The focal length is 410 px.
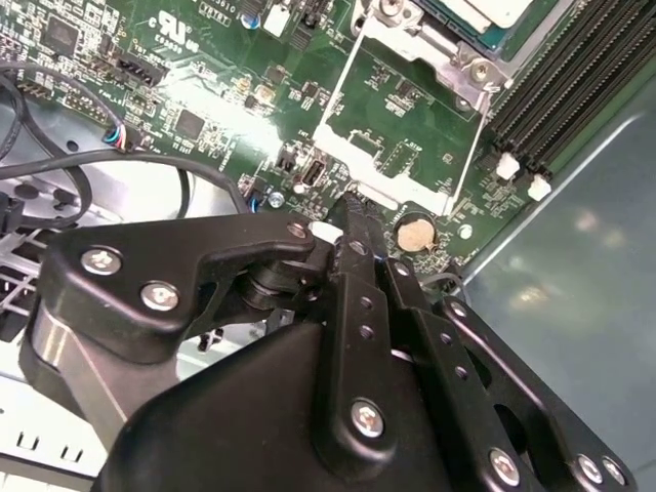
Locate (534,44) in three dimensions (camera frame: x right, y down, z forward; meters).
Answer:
(0.085, -0.082, 0.165)

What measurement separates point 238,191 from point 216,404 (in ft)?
0.439

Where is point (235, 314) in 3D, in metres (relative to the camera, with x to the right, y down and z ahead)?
(-0.023, 0.018, 0.104)

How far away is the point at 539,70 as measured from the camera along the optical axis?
0.561ft

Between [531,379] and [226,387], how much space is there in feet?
0.255

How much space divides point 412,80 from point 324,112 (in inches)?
1.58

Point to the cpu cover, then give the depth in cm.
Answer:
(335, 91), 17.4 cm

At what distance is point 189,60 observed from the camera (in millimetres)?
169

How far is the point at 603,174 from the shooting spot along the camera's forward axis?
0.183m

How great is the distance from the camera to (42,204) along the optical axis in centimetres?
21.4

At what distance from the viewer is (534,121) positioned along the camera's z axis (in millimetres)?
181

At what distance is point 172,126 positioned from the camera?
184 millimetres

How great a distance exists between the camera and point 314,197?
0.205 meters

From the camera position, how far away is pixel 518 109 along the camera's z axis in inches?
7.03

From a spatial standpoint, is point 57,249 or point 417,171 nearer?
point 57,249

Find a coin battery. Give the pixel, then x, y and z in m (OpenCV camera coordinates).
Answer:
(415, 236), at (0.046, -0.004, 0.211)

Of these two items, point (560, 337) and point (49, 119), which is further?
point (560, 337)

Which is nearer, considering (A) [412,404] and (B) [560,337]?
(A) [412,404]

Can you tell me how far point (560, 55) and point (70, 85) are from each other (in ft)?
0.685
